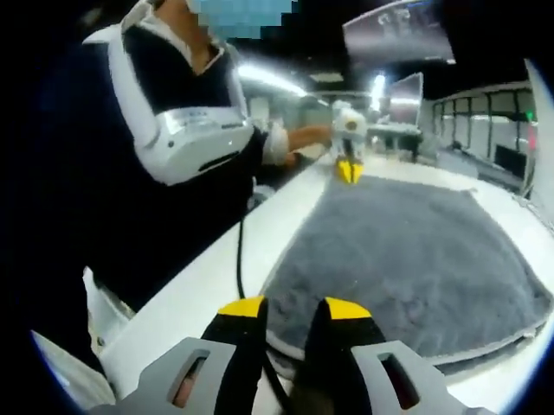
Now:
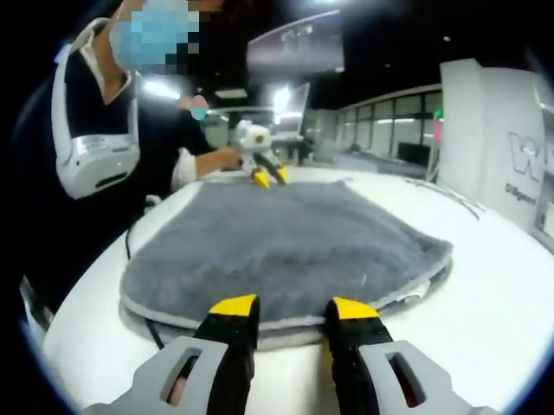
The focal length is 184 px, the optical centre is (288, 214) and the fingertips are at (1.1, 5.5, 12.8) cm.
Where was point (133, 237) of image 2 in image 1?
[246, 233]
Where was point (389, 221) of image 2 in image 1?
[514, 253]
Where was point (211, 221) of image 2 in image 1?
[358, 227]
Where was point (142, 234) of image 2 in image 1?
[259, 232]
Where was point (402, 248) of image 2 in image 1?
[521, 289]
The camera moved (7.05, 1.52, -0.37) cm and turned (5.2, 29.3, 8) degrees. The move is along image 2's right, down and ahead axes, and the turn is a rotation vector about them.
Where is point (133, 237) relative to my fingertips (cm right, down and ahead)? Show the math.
In image 1: (246, 233)
Lens distortion: too large to triangulate
Estimated depth ≈ 18.4 cm
Right of the camera ≈ -21.2 cm
Down from the camera ≈ 3.1 cm
Offset = (right, down, depth) - fingertips = (-21.2, 3.1, 18.4) - (1.1, 5.5, 12.8) = (-22.3, -2.4, 5.6) cm
Would the fingertips close on that exact spot? no
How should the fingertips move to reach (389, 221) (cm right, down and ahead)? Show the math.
In image 1: (514, 253)
Lens distortion: too large to triangulate
Estimated depth ≈ 23.3 cm
Right of the camera ≈ 14.5 cm
Down from the camera ≈ 1.0 cm
Offset = (right, down, depth) - fingertips = (14.5, 1.0, 23.3) - (1.1, 5.5, 12.8) = (13.4, -4.5, 10.5) cm
Would the fingertips close on that exact spot? no
